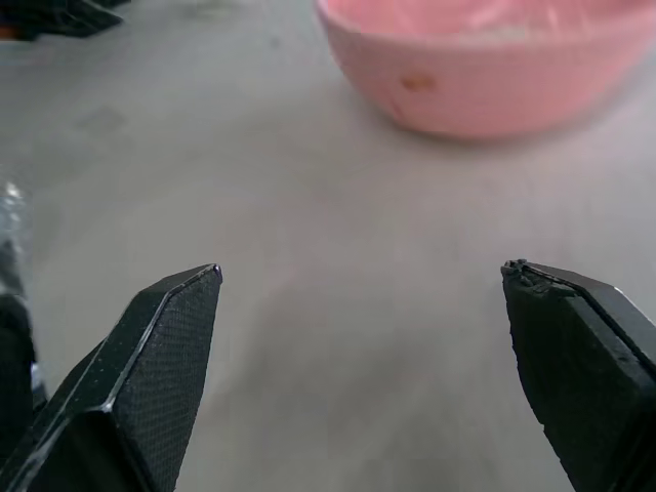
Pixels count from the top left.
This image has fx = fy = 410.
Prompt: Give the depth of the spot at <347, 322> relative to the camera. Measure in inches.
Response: Depth: 4.6 inches.

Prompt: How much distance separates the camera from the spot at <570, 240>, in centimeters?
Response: The camera is 13.1 centimeters from the spot at <570, 240>.

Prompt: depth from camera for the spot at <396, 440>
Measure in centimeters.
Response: Around 9.5 centimeters.

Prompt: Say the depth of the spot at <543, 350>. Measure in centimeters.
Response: It's roughly 7.8 centimeters from the lens.

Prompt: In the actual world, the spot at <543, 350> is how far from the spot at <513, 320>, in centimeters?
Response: Just about 1.4 centimeters.

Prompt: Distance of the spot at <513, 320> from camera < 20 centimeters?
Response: yes

